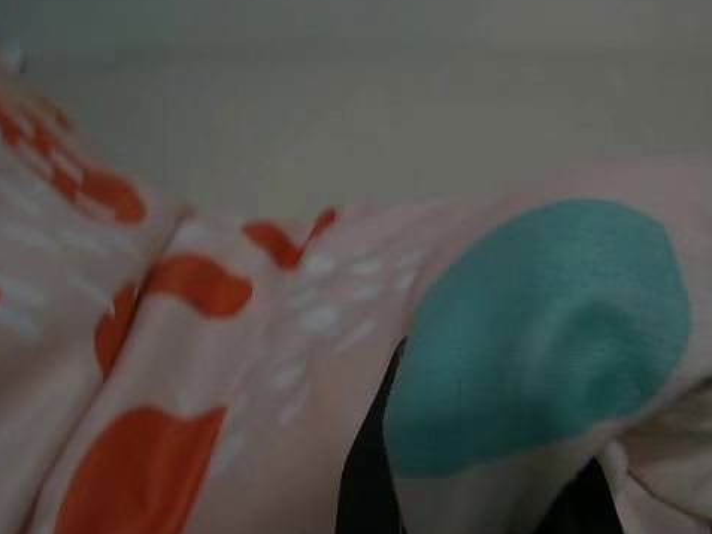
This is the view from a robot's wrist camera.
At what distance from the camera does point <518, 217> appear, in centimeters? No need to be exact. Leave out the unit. 7
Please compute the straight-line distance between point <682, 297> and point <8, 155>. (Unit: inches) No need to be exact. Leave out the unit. 9
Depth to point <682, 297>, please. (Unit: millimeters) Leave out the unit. 65
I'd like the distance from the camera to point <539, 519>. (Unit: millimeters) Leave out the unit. 64
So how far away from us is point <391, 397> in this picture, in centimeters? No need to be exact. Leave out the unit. 7
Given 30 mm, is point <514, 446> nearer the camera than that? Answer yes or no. no
